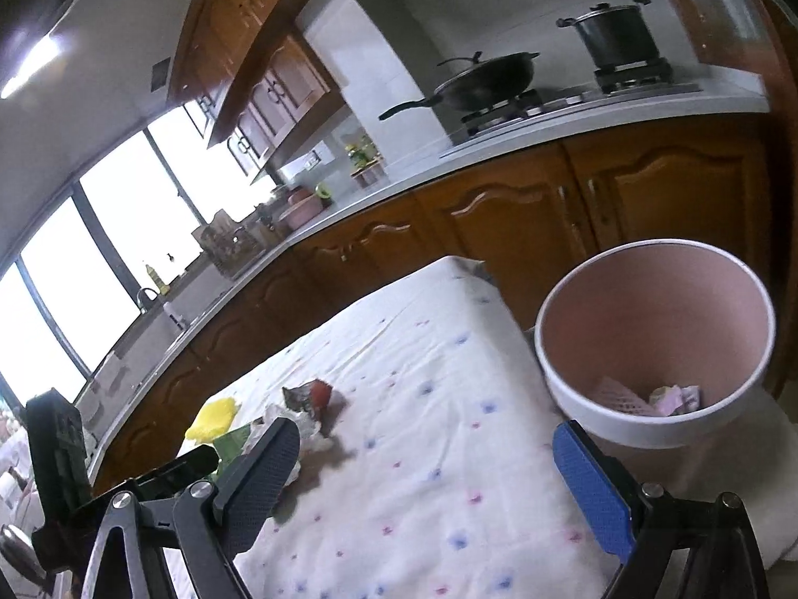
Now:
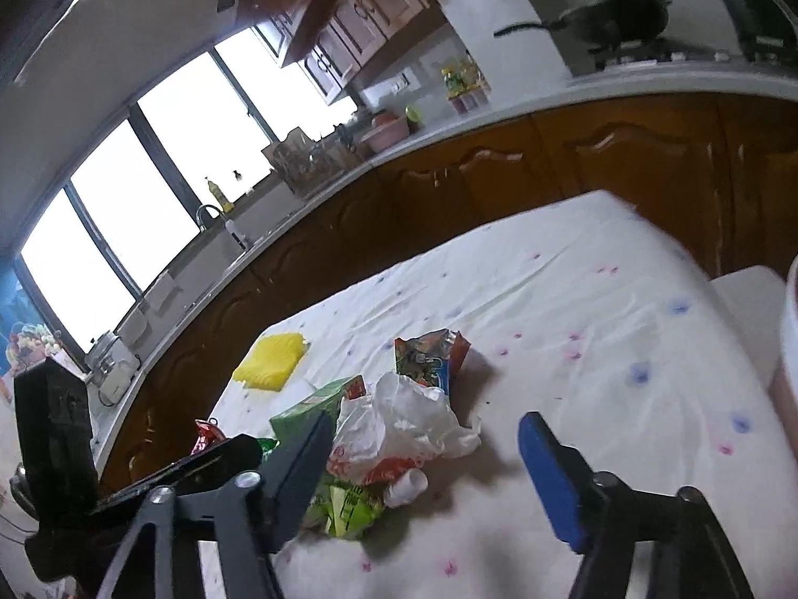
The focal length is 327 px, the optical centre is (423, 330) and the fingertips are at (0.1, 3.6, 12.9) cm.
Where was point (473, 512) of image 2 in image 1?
[329, 483]
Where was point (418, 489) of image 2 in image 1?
[296, 473]
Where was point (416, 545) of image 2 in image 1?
[300, 509]
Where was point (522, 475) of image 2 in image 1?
[356, 458]
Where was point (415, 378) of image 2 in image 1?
[296, 411]
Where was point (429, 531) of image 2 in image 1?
[307, 499]
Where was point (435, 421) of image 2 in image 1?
[307, 434]
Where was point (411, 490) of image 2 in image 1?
[291, 472]
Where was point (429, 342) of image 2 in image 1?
[304, 389]
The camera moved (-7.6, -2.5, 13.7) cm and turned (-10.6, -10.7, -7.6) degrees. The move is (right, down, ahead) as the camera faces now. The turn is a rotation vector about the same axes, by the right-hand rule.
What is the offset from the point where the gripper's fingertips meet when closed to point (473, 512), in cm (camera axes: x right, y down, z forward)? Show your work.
Same point in image 1: (329, 483)
Lens distortion: noticeable, but triangulation still works here
Without the rotation = (329, 483) rotated by (10.6, 10.7, 7.6) degrees = (383, 402)
Shift in y = 402 - 512 = -110 px
Pixels from centre = 402 - 330 = 72 px
Depth = (focal length * move down - pixels from centre * move ahead) / shift = (327 * (-2.5) - 72 * 13.7) / (-110) = (-817.5 - 986.4) / (-110) = -1803.9 / (-110) = 16.4 cm
Right of the camera: about 2.8 cm
Down from the camera: about 10.3 cm
Offset = (right, down, depth) - fingertips = (2.8, 10.3, 16.4) - (0.1, 3.6, 12.9) = (2.7, 6.7, 3.5) cm
Is that point where the fingertips would close? no
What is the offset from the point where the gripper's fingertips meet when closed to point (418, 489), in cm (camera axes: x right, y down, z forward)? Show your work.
Same point in image 1: (296, 473)
Lens distortion: too large to triangulate
Estimated depth: about 16.7 cm
Right of the camera: about -0.3 cm
Down from the camera: about 8.9 cm
Offset = (right, down, depth) - fingertips = (-0.3, 8.9, 16.7) - (0.1, 3.6, 12.9) = (-0.4, 5.3, 3.8) cm
Is that point where the fingertips would close? no
